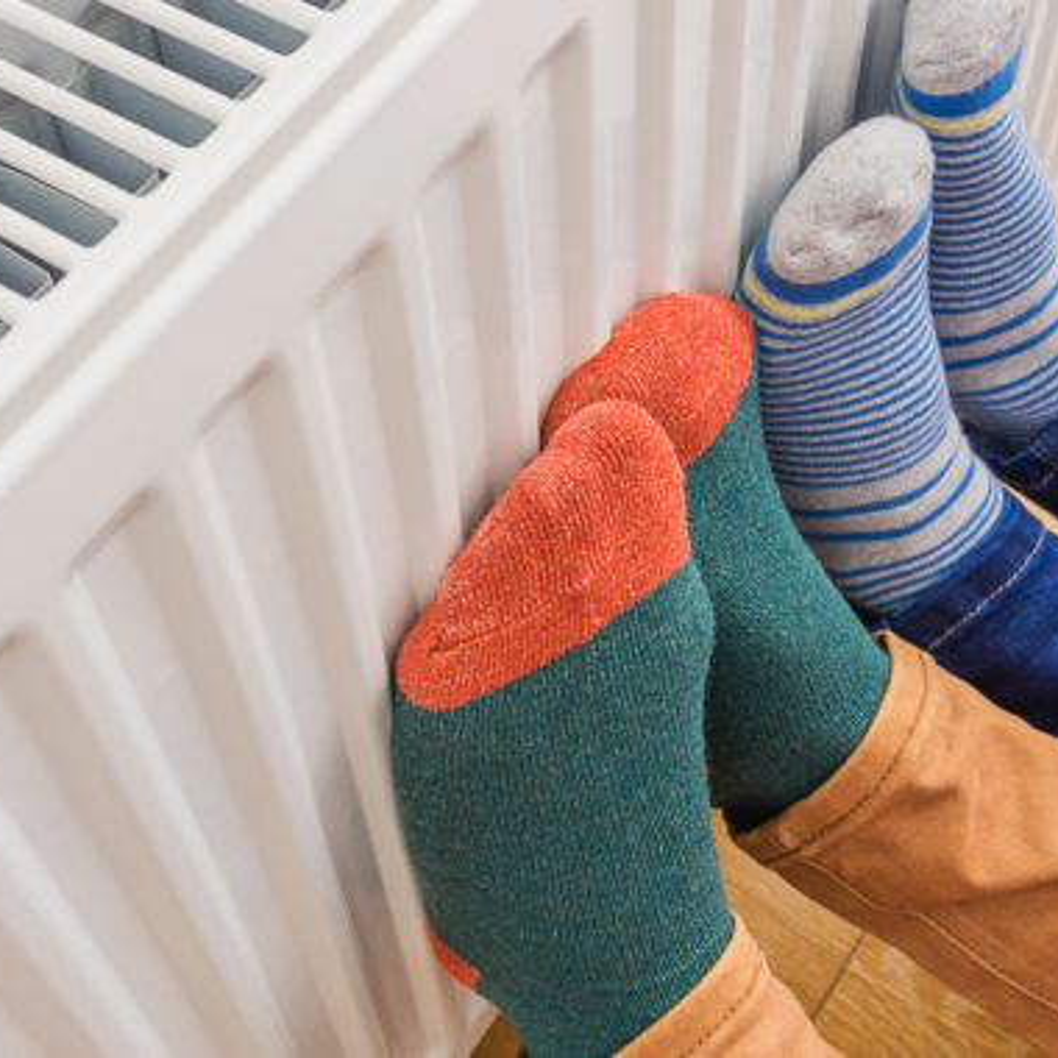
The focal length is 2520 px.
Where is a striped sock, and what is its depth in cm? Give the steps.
Position in the image: (864, 374)
Endpoints: (836, 140), (892, 608)
Span in the image = √((892 - 836)² + (608 - 140)²) = 471 px
True span ≈ 16.0 cm
Distance = focal length × true span / span in the image = 2520 × 16.0 / 471 = 85.6 cm
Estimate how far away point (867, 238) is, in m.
0.810
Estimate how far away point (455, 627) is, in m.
0.720
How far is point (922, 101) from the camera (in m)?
0.847
